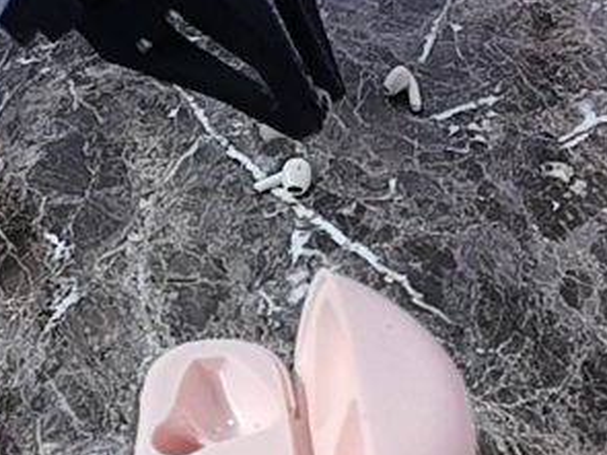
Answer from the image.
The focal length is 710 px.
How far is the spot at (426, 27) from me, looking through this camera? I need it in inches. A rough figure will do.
It's roughly 17 inches from the lens.

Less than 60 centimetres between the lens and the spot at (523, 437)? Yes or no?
Yes

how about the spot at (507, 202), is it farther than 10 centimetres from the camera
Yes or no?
Yes

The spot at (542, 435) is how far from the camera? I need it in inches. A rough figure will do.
Around 10 inches.

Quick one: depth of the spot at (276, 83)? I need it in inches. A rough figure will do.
9 inches or so.

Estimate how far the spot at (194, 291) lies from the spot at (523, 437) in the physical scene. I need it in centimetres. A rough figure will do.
That's roughly 17 centimetres.

